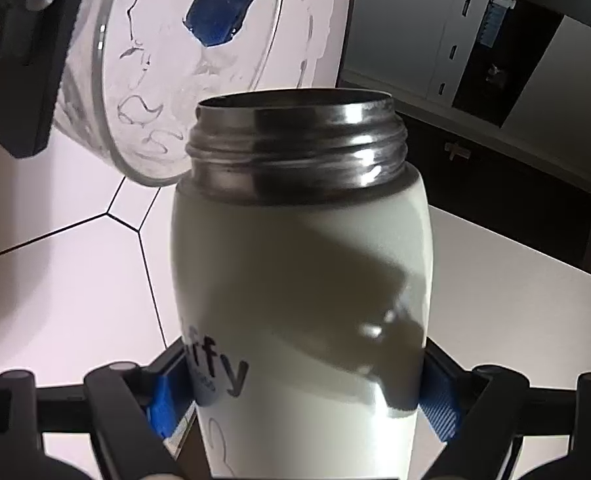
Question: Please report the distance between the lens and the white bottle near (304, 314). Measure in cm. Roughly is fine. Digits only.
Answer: 9

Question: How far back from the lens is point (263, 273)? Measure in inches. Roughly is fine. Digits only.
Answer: 4

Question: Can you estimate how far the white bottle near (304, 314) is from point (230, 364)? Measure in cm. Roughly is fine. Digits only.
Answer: 2

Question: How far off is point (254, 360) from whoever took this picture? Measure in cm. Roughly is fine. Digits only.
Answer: 10

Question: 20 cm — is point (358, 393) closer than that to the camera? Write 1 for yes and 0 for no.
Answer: 1

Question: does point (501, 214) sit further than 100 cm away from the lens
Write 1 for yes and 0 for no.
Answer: 1

